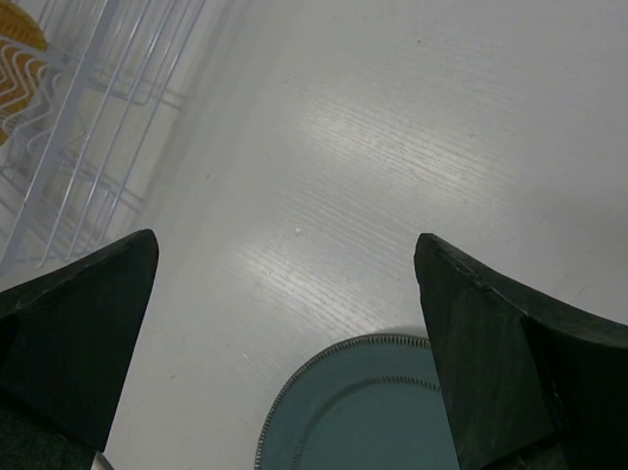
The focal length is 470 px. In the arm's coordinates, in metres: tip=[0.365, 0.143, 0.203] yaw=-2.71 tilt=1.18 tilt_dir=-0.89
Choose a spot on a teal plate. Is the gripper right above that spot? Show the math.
Teal plate: pixel (360, 407)
Going straight down, the gripper lands at: (440, 269)
Offset right in the image ≈ -0.057 m
Offset up in the image ≈ -0.091 m
Image right, in the arm's axes = (cos(yaw), sin(yaw)) = (cos(-2.71), sin(-2.71)) = (-0.908, -0.418)
Image up, in the arm's axes = (-sin(yaw), cos(yaw)) = (0.418, -0.908)
Move = offset right * image right + offset up * image up = -0.057 * (-0.908, -0.418) + (-0.091) * (0.418, -0.908) = (0.014, 0.106) m
New position = tip + move = (0.365, 0.143) + (0.014, 0.106) = (0.379, 0.249) m
Distance to move = sqrt(0.014^2 + 0.106^2) = 0.107 m
Lined up (within 0.02 m)? 0.107 >= 0.02, so no
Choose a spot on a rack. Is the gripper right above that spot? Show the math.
Rack: pixel (106, 120)
Going straight down, the gripper lands at: (440, 269)
Offset right in the image ≈ -0.356 m
Offset up in the image ≈ 0.172 m
Image right, in the arm's axes = (cos(yaw), sin(yaw)) = (cos(-2.71), sin(-2.71)) = (-0.908, -0.418)
Image up, in the arm's axes = (-sin(yaw), cos(yaw)) = (0.418, -0.908)
Move = offset right * image right + offset up * image up = -0.356 * (-0.908, -0.418) + 0.172 * (0.418, -0.908) = (0.395, -0.007) m
New position = tip + move = (0.365, 0.143) + (0.395, -0.007) = (0.760, 0.136) m
Distance to move = sqrt(0.395^2 + (-0.007)^2) = 0.395 m
Lined up (within 0.02 m)? 0.395 >= 0.02, so no
